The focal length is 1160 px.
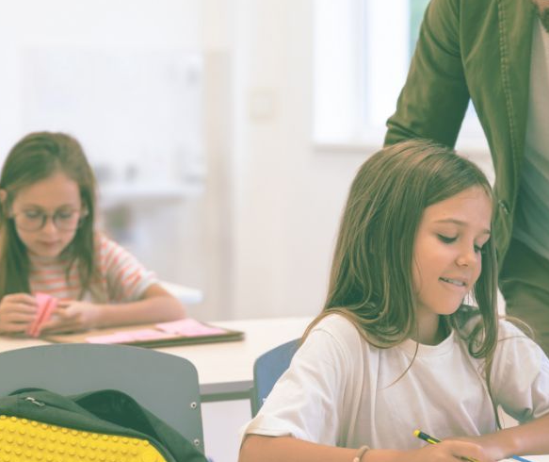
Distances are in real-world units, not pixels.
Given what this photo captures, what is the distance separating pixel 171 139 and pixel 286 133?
1.92ft

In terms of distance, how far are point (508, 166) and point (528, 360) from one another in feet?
1.12

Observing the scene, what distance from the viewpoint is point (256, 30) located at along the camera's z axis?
5.99 m

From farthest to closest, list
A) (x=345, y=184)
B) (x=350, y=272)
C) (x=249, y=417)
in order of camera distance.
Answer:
(x=345, y=184), (x=249, y=417), (x=350, y=272)

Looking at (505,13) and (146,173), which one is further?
(146,173)

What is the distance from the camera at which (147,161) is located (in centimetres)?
566

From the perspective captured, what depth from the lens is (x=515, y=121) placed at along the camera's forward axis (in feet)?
5.77

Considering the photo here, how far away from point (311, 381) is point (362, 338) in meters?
0.11

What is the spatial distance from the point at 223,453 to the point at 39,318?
0.54m

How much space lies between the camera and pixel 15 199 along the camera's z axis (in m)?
2.68

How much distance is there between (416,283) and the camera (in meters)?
1.56

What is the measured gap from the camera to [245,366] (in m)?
2.18

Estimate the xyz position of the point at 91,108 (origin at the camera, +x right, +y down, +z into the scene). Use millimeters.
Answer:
(-864, -578, 5522)

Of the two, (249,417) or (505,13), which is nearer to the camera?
(505,13)

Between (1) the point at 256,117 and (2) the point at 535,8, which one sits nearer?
(2) the point at 535,8

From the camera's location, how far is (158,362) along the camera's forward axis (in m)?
1.76

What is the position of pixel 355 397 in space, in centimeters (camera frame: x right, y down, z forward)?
(11, 22, 151)

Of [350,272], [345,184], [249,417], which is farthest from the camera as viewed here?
[345,184]

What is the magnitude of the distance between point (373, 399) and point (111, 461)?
1.17 feet

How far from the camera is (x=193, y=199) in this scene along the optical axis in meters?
5.77

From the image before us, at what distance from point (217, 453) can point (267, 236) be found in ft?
11.2

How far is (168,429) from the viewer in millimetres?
1613

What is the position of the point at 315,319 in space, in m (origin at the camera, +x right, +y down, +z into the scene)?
(0.06, 0.12, 1.55)
